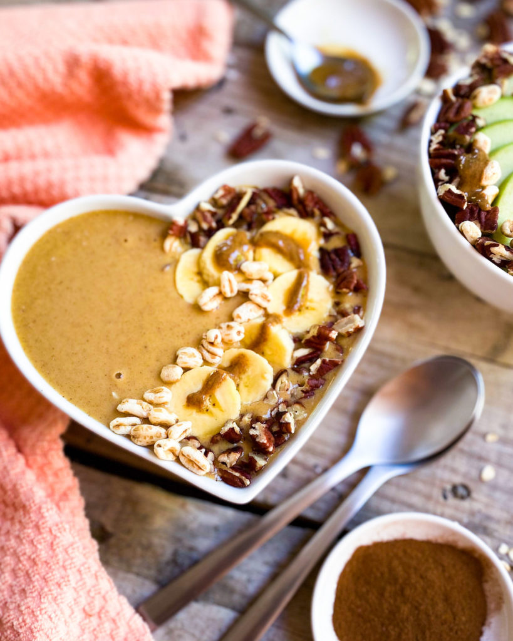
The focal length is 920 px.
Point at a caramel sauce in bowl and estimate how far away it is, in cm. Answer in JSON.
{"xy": [343, 77], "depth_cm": 47.7}
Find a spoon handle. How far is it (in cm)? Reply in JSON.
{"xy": [239, 546], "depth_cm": 40.7}
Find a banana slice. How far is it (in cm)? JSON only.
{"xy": [205, 400], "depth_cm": 37.2}
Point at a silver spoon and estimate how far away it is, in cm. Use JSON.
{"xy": [381, 443], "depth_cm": 41.9}
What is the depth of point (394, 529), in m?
0.40
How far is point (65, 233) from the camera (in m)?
0.40
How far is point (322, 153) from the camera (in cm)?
46.7
